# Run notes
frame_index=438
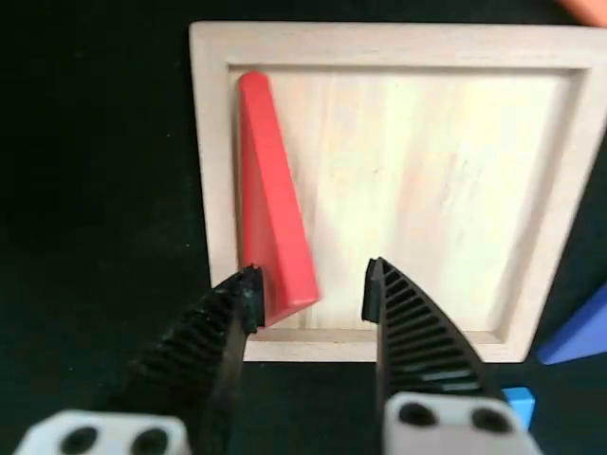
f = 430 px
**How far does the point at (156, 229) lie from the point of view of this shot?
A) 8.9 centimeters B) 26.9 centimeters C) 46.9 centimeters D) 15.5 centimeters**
D) 15.5 centimeters

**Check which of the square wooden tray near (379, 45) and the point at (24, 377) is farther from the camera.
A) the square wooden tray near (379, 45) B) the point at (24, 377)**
B) the point at (24, 377)

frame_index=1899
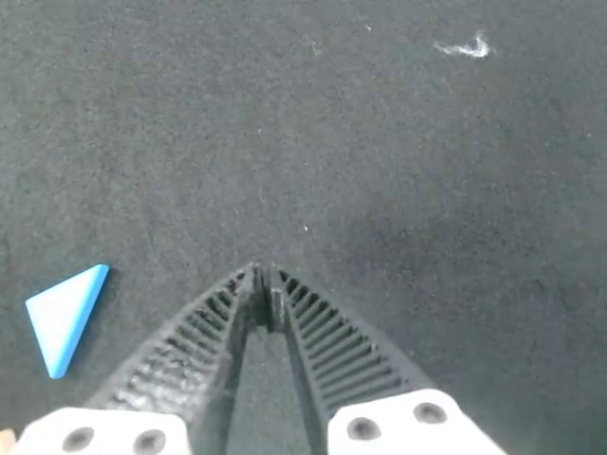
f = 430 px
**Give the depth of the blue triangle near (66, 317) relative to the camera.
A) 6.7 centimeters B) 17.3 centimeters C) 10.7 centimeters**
B) 17.3 centimeters

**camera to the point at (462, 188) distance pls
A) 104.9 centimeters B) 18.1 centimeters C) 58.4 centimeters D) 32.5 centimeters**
B) 18.1 centimeters

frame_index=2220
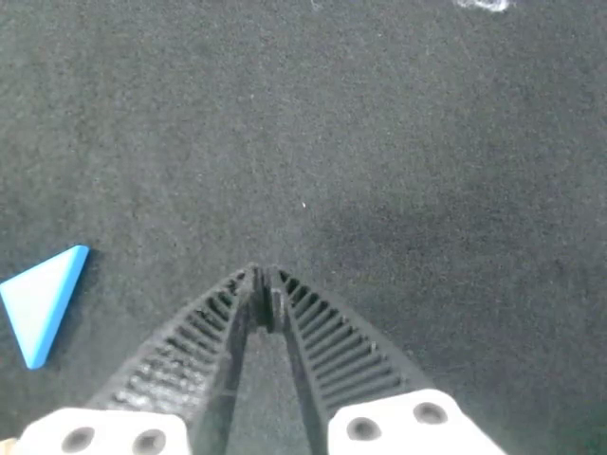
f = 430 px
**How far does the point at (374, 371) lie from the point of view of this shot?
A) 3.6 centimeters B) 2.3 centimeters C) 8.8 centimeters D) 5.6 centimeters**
C) 8.8 centimeters

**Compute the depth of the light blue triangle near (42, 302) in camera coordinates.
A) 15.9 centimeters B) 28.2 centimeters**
A) 15.9 centimeters

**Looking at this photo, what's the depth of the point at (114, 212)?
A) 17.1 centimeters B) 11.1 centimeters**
A) 17.1 centimeters

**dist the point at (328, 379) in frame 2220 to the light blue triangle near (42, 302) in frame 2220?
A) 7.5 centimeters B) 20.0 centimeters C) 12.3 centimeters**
C) 12.3 centimeters

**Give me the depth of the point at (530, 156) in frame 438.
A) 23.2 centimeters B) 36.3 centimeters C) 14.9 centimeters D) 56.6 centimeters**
C) 14.9 centimeters

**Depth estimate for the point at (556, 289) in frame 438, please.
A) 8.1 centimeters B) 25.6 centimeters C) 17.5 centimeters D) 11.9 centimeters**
C) 17.5 centimeters

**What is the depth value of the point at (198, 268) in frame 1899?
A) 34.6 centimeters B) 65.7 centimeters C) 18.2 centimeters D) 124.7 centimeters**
C) 18.2 centimeters

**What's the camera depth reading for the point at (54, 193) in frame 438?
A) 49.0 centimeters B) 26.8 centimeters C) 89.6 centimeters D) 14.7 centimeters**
D) 14.7 centimeters

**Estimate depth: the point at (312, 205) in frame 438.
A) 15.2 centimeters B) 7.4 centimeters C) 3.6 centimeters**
A) 15.2 centimeters

